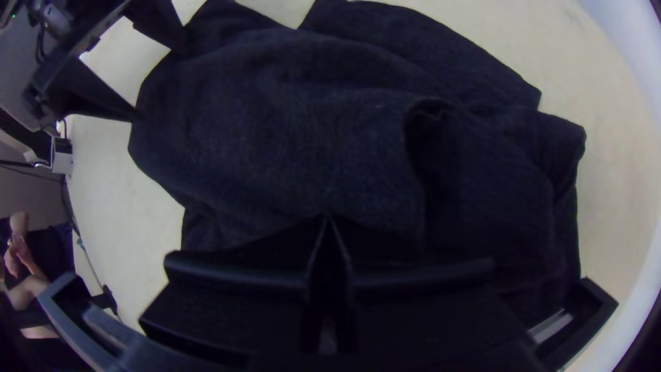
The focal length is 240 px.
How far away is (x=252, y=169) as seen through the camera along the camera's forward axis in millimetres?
116

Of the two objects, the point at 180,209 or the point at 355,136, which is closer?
the point at 355,136

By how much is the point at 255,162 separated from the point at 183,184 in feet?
0.228

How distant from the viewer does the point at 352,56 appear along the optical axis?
11.5 cm

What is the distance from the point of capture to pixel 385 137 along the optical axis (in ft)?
0.316

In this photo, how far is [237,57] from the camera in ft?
0.426

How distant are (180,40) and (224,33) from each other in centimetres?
4.6

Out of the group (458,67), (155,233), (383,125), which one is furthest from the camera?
(155,233)

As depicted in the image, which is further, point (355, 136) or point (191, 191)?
point (191, 191)

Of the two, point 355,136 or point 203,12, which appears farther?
point 203,12

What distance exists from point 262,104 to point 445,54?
117mm

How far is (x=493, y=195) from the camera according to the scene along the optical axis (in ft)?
0.325

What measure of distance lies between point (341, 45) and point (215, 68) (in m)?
0.084

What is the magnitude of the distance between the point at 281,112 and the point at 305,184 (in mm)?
37

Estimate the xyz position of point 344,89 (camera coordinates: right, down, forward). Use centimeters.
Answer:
(0.7, -3.3, 11.0)

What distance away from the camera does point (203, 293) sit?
35 millimetres

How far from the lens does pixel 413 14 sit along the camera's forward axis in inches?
5.44

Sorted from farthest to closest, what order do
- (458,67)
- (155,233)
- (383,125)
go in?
(155,233)
(458,67)
(383,125)

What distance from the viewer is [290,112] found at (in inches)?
4.41

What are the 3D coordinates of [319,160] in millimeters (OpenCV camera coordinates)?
(-5, 1, 104)

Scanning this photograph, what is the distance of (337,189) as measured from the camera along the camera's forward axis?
10.0 cm

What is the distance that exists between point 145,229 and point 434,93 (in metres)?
0.285

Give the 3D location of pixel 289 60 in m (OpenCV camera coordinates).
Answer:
(-0.023, -0.053, 0.120)
